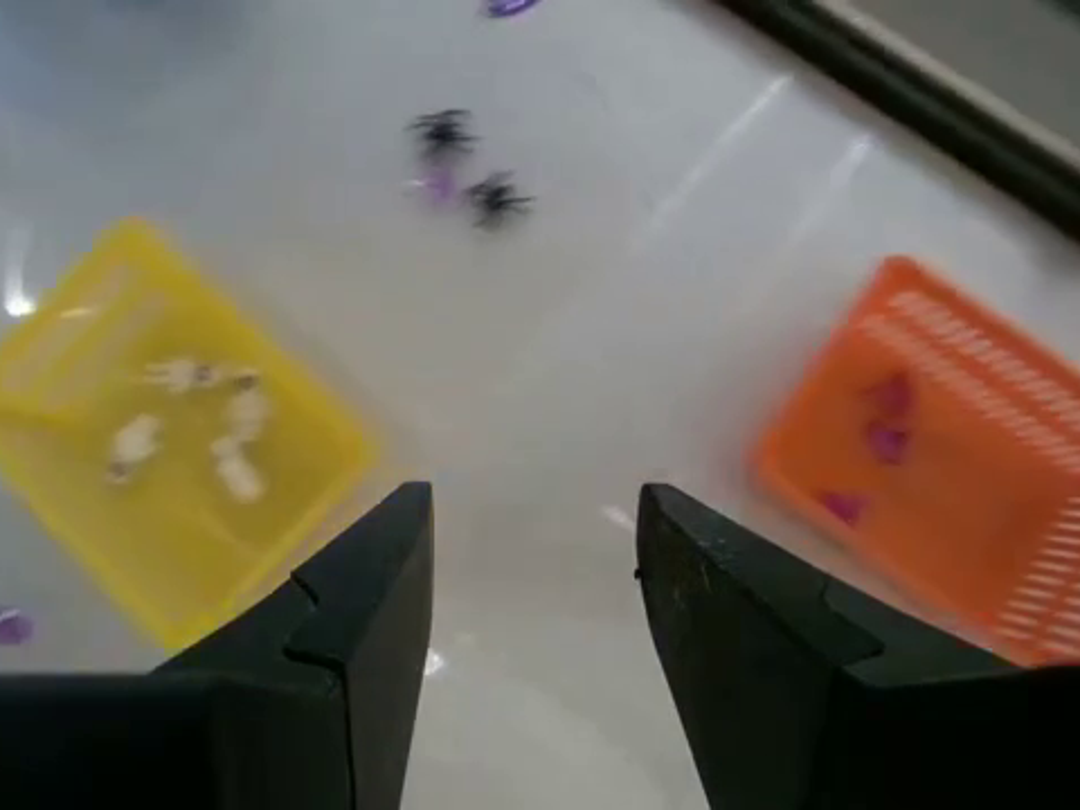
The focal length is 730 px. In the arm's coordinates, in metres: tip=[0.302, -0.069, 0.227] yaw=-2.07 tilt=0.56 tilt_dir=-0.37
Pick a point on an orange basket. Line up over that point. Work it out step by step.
Orange basket: pixel (961, 457)
Going straight down, the gripper lands at: (546, 540)
Gap right in the picture ≈ 0.192 m
Gap up in the picture ≈ 0.037 m
Picture right, in the arm's axes = (cos(yaw), sin(yaw)) = (cos(-2.07), sin(-2.07)) = (-0.479, -0.878)
Picture up, in the arm's axes = (-sin(yaw), cos(yaw)) = (0.878, -0.479)
Move = gap right × picture right + gap up × picture up = 0.192 × (-0.479, -0.878) + 0.037 × (0.878, -0.479) = (-0.059, -0.186) m
New position = tip + move = (0.302, -0.069) + (-0.059, -0.186) = (0.243, -0.255) m
Distance to move = √((-0.059)² + (-0.186)²) = 0.195 m
Already lined up (within 0.02 m)? 0.195 ≥ 0.02, so no
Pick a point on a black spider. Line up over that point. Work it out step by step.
Black spider: pixel (496, 201)
Going straight down, the gripper lands at: (546, 540)
Gap right in the picture ≈ -0.023 m
Gap up in the picture ≈ 0.166 m
Picture right, in the arm's axes = (cos(yaw), sin(yaw)) = (cos(-2.07), sin(-2.07)) = (-0.479, -0.878)
Picture up, in the arm's axes = (-sin(yaw), cos(yaw)) = (0.878, -0.479)
Move = gap right × picture right + gap up × picture up = -0.023 × (-0.479, -0.878) + 0.166 × (0.878, -0.479) = (0.157, -0.059) m
New position = tip + move = (0.302, -0.069) + (0.157, -0.059) = (0.459, -0.128) m
Distance to move = √(0.157² + (-0.059)²) = 0.168 m
Already lined up (within 0.02 m)? 0.168 ≥ 0.02, so no
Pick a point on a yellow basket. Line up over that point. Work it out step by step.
Yellow basket: pixel (181, 550)
Going straight down, the gripper lands at: (546, 540)
Gap right in the picture ≈ -0.165 m
Gap up in the picture ≈ -0.006 m
Picture right, in the arm's axes = (cos(yaw), sin(yaw)) = (cos(-2.07), sin(-2.07)) = (-0.479, -0.878)
Picture up, in the arm's axes = (-sin(yaw), cos(yaw)) = (0.878, -0.479)
Move = gap right × picture right + gap up × picture up = -0.165 × (-0.479, -0.878) + (-0.006) × (0.878, -0.479) = (0.074, 0.148) m
New position = tip + move = (0.302, -0.069) + (0.074, 0.148) = (0.376, 0.079) m
Distance to move = √(0.074² + 0.148²) = 0.165 m
Already lined up (within 0.02 m)? 0.165 ≥ 0.02, so no
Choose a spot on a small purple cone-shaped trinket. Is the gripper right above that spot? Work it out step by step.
Small purple cone-shaped trinket: pixel (1, 626)
Going straight down, the gripper lands at: (546, 540)
Gap right in the picture ≈ -0.250 m
Gap up in the picture ≈ -0.042 m
Picture right, in the arm's axes = (cos(yaw), sin(yaw)) = (cos(-2.07), sin(-2.07)) = (-0.479, -0.878)
Picture up, in the arm's axes = (-sin(yaw), cos(yaw)) = (0.878, -0.479)
Move = gap right × picture right + gap up × picture up = -0.250 × (-0.479, -0.878) + (-0.042) × (0.878, -0.479) = (0.083, 0.240) m
New position = tip + move = (0.302, -0.069) + (0.083, 0.240) = (0.385, 0.171) m
Distance to move = √(0.083² + 0.240²) = 0.254 m
Lined up (within 0.02 m)? 0.254 ≥ 0.02, so no
